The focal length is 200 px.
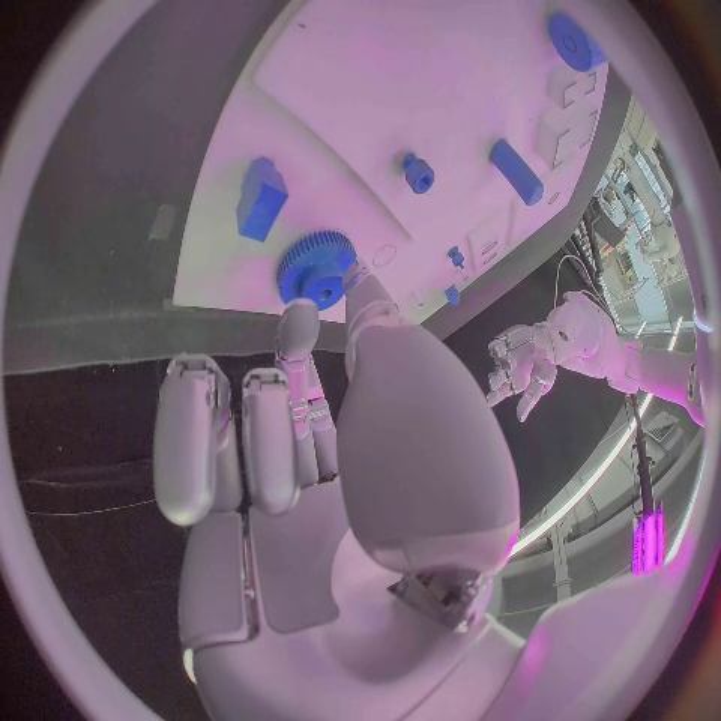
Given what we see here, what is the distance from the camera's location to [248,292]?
134 millimetres

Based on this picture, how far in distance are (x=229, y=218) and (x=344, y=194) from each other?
65mm

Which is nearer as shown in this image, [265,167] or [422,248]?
[265,167]

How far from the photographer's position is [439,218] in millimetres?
139

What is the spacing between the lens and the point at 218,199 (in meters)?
0.07

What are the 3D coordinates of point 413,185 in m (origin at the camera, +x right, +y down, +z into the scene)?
(0.029, -0.068, 0.083)

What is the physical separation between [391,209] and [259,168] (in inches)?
3.08

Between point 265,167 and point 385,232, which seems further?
point 385,232

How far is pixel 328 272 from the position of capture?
0.404ft

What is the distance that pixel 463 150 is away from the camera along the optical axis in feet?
0.28

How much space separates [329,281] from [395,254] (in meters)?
0.08

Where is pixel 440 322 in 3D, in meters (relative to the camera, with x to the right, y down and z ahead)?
(0.207, -0.073, 0.458)

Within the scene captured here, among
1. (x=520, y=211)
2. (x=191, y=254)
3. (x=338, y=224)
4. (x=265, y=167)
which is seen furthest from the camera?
(x=520, y=211)

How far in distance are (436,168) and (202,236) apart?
0.14 meters

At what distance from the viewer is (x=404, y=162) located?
0.276 feet

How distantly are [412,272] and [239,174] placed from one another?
0.18 meters

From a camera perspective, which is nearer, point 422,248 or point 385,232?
point 385,232

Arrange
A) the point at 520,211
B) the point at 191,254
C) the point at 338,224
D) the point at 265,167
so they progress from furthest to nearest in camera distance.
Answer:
the point at 520,211
the point at 338,224
the point at 191,254
the point at 265,167

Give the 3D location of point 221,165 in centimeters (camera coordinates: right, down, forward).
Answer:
(-5.7, -6.7, 6.1)

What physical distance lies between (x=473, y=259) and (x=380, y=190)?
0.20 meters

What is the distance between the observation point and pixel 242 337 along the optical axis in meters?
0.17

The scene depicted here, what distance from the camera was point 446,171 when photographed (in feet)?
0.32

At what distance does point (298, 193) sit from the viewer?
0.296ft
